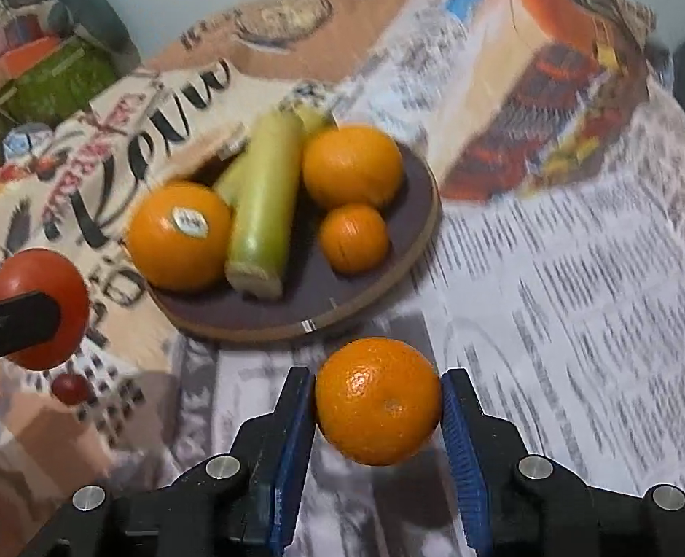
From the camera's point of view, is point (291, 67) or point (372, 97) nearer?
point (372, 97)

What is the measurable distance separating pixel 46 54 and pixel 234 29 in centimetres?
117.5

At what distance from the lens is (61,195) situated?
389 millimetres

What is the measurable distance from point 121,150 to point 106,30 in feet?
4.325

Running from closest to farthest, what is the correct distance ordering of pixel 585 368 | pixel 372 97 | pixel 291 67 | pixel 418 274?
pixel 585 368 → pixel 418 274 → pixel 372 97 → pixel 291 67

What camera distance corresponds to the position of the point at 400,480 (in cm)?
17.8

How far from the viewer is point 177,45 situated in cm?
55.6

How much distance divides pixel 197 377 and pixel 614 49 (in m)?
0.487

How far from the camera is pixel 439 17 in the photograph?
46.0 centimetres

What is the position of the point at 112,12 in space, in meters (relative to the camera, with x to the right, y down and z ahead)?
(-0.834, -0.933, 1.245)

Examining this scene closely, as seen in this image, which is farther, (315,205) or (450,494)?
(315,205)

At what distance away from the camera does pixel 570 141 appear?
0.291 meters

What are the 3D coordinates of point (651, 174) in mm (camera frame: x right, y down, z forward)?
(212, -72, 253)

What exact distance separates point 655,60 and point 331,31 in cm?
47.3

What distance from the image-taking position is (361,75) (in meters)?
0.430

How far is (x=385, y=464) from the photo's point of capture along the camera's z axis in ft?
0.356

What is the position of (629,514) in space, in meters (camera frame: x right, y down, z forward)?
(0.051, 0.043, 0.061)

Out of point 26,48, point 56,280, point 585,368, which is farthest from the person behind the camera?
point 26,48

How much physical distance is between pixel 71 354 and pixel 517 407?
0.193 metres

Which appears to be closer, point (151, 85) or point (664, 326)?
point (664, 326)

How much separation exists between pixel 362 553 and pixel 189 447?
3.77 inches

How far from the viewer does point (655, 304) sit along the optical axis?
0.198 m

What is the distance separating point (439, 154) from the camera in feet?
1.025
